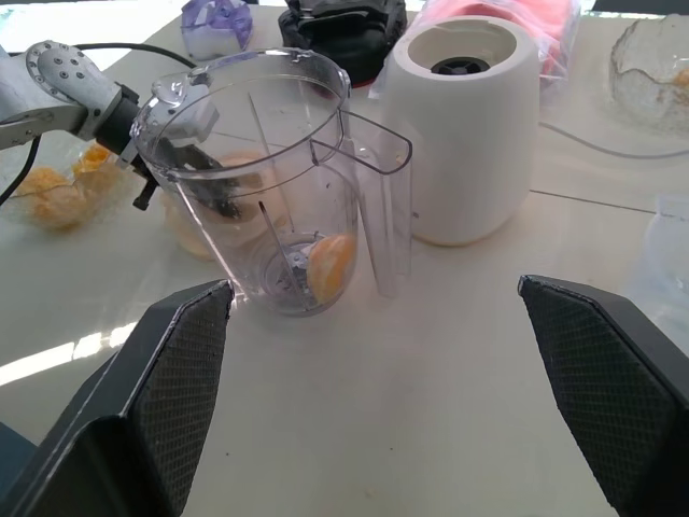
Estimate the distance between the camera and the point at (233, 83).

Maybe 29.7 cm.

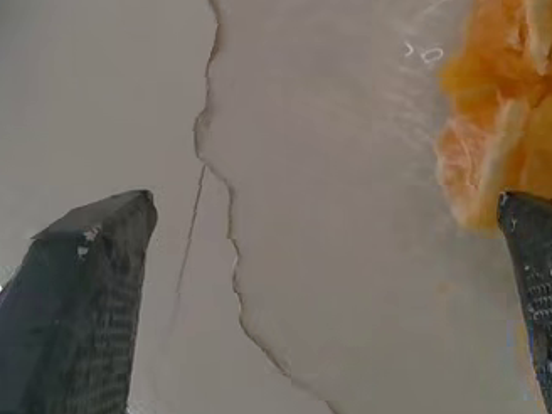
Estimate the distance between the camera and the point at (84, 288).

Maybe 7.2 cm.

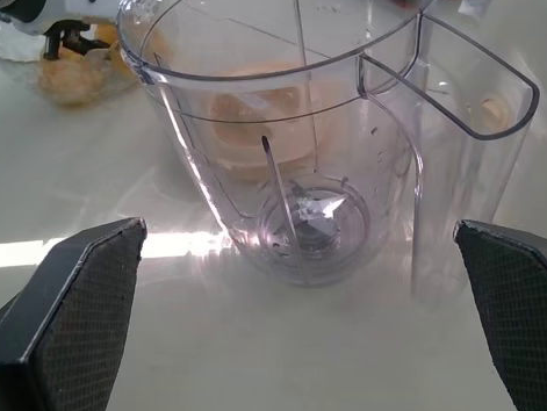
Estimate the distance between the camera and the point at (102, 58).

Maybe 43.4 cm.

